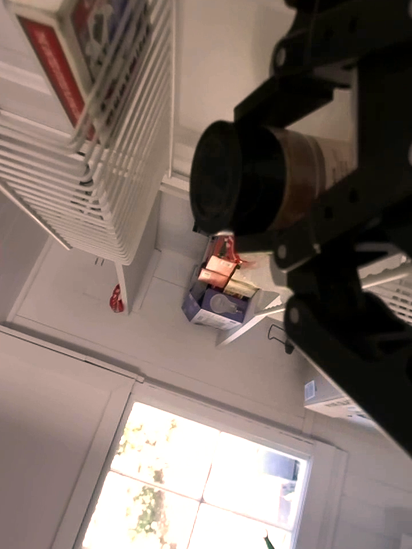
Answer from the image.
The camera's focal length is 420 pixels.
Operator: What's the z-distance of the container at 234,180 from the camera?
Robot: 15.5 centimeters
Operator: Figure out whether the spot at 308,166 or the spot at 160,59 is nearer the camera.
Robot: The spot at 308,166
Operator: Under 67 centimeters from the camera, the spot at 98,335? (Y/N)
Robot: N
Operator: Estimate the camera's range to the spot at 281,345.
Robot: 153.6 centimeters
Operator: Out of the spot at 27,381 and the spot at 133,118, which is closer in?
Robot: The spot at 133,118
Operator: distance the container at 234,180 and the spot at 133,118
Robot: 9.8 centimeters
